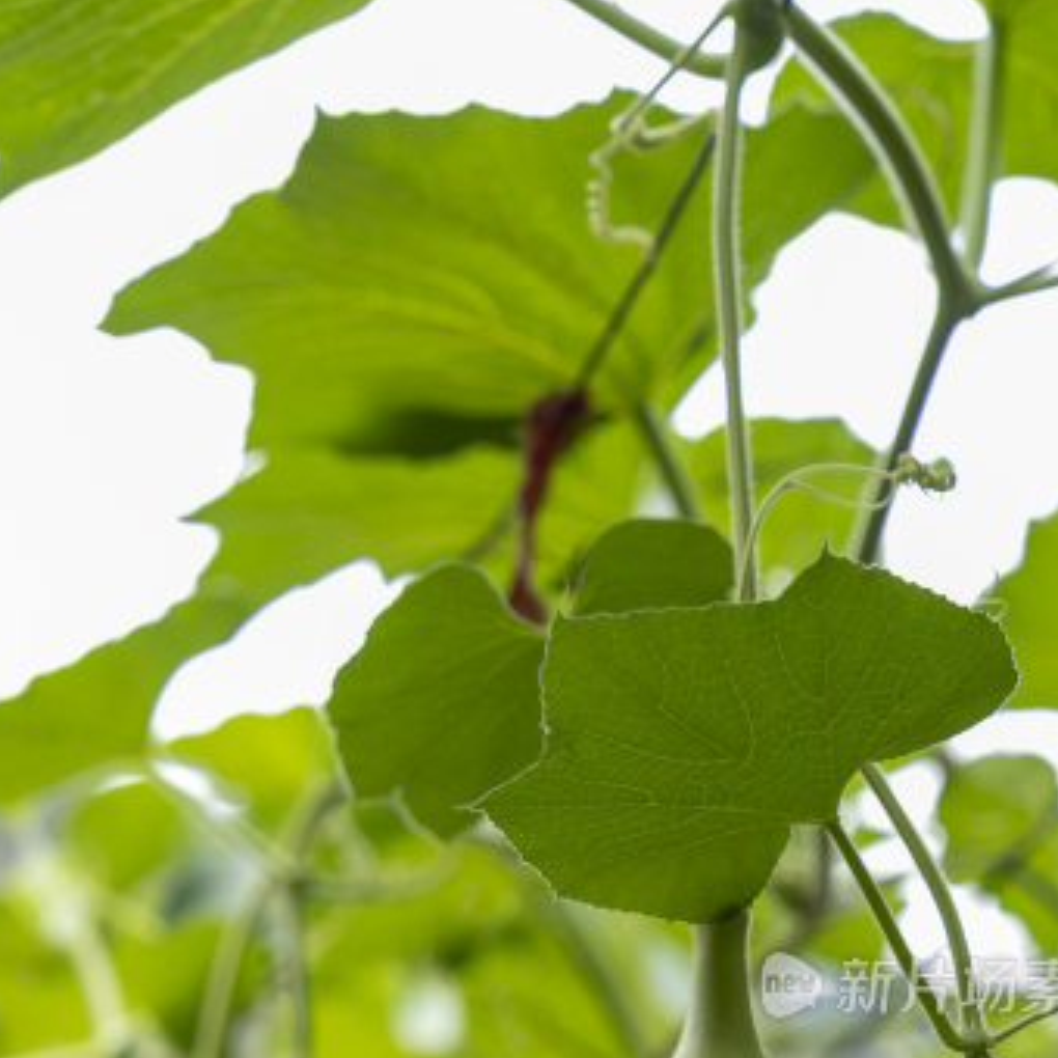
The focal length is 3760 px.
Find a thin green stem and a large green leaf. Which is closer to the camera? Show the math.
Thin green stem: pixel (735, 312), depth ≈ 62.5 cm
Large green leaf: pixel (468, 275), depth ≈ 81.4 cm
Depths: 62.5 < 81.4
Answer: thin green stem
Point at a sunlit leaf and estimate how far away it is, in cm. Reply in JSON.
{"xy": [735, 732], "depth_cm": 56.6}
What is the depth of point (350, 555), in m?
0.934
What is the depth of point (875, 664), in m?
0.558
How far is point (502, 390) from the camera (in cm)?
84.6
